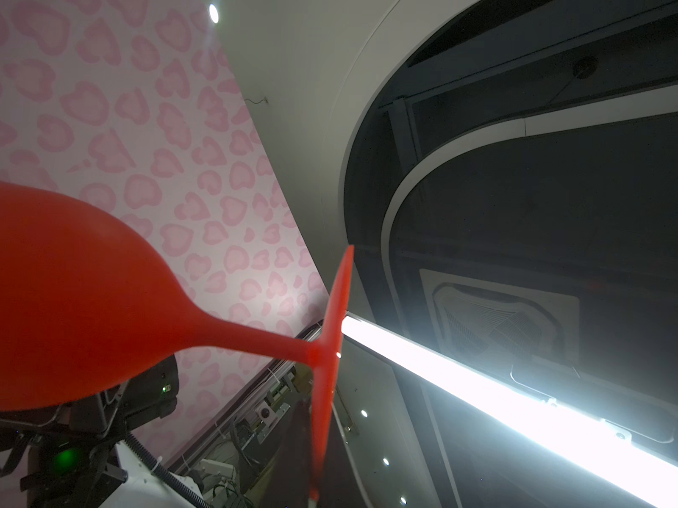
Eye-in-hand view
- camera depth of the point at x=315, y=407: 0.083 meters
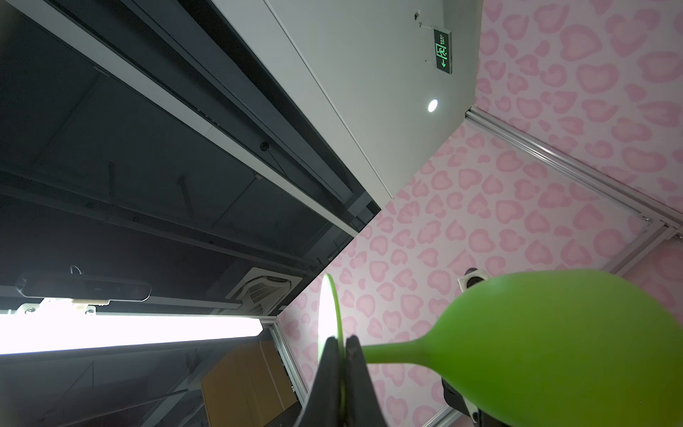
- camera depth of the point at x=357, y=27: 1.580 meters
